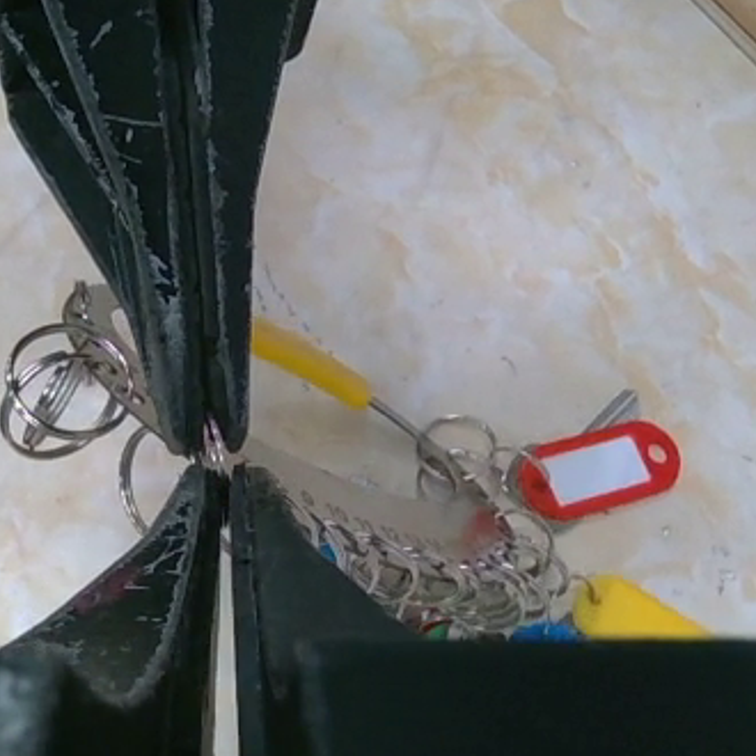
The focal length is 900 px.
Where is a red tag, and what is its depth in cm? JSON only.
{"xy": [610, 468], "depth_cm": 25.1}
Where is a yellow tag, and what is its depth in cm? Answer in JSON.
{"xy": [615, 610], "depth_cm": 23.3}
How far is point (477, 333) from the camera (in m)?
0.276
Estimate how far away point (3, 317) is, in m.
0.276
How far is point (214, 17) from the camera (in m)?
0.121
